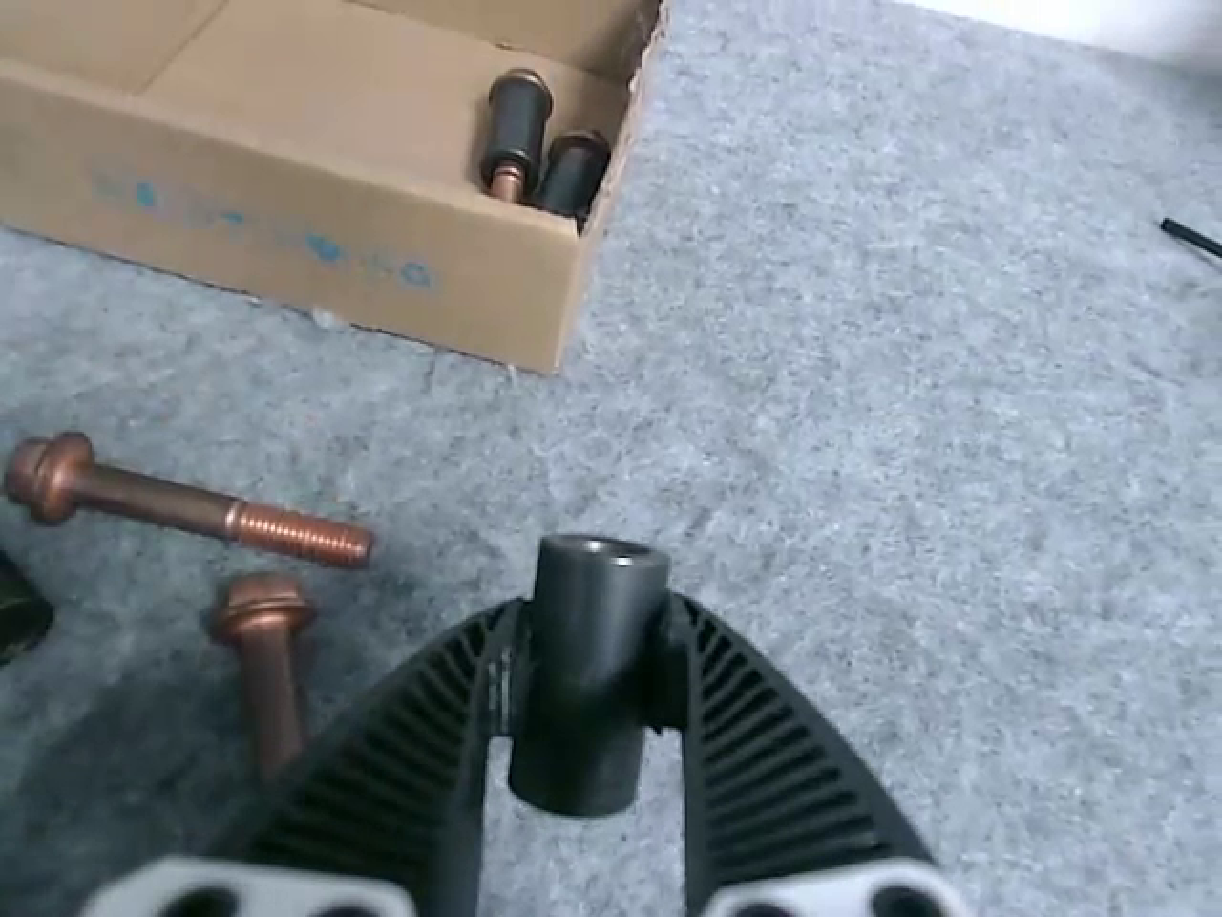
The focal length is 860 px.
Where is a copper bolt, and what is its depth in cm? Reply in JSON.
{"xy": [264, 610], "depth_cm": 17.4}
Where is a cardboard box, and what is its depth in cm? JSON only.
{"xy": [264, 148], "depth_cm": 19.2}
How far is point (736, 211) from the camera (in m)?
0.289
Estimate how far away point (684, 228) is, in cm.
27.9
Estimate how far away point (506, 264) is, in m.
0.204
